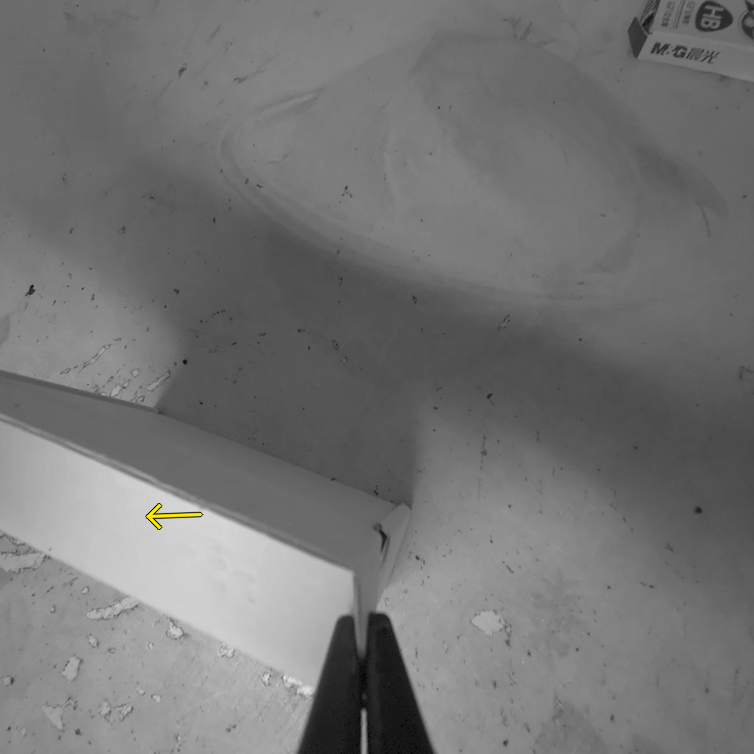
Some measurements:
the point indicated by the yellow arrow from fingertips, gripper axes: Left: 2 in, up: 0 in and forward: 1 in
